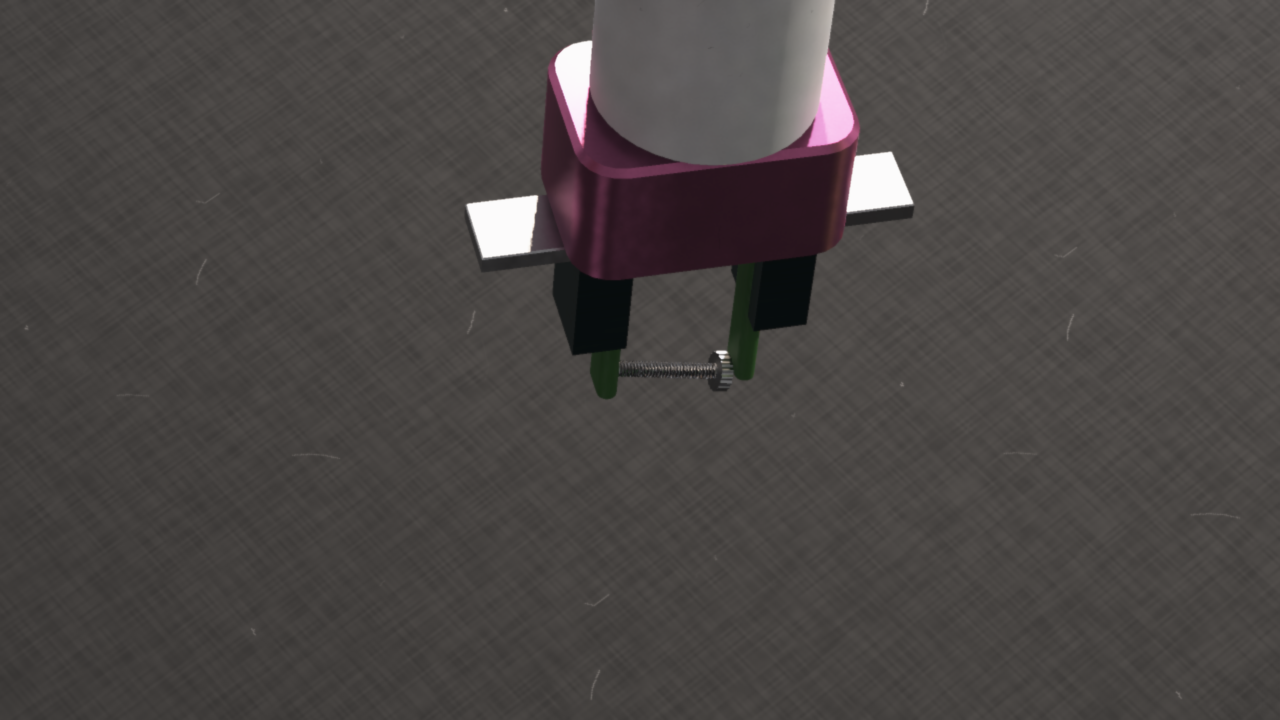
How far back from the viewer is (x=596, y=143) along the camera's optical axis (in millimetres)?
1012

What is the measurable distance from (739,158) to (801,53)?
0.04m

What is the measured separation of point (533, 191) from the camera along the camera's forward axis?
1.58 meters

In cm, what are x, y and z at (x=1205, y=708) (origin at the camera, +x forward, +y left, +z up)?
(144.5, -21.8, -13.4)

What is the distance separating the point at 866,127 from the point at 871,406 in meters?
0.14

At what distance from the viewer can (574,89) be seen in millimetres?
1026

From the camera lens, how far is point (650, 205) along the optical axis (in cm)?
101.6

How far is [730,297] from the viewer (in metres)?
1.55

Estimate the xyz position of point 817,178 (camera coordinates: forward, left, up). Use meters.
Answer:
(1.024, -0.048, 0.050)

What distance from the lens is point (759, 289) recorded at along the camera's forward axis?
107.4 cm

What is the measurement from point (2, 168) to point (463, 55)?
20.2 centimetres

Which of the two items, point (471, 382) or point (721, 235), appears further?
point (471, 382)

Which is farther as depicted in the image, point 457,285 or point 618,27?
point 457,285

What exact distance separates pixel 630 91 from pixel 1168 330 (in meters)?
0.59

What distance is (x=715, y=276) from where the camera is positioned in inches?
61.26

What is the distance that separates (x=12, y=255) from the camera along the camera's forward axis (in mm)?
1564

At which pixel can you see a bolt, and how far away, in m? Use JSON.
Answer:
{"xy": [712, 370], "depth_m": 1.112}

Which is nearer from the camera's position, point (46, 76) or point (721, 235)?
point (721, 235)
